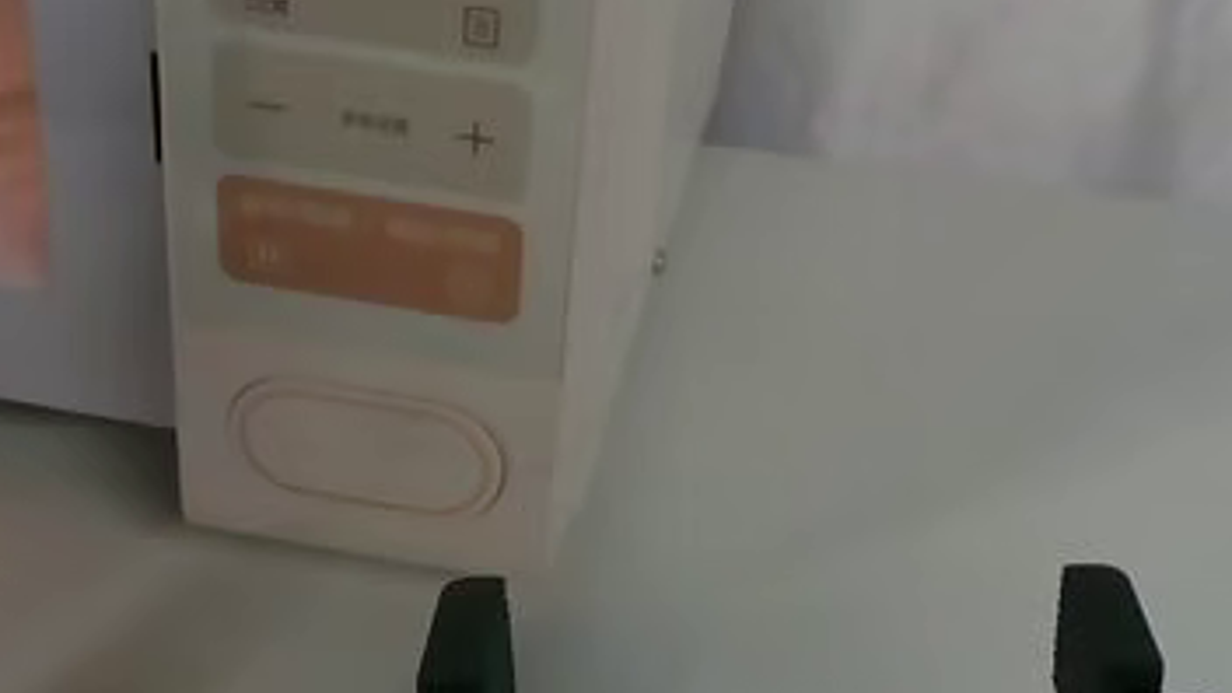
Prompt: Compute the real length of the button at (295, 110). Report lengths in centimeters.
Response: It comes to about 5.7cm.

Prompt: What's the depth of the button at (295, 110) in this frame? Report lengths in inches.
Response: The button at (295, 110) sits about 9.7in away.

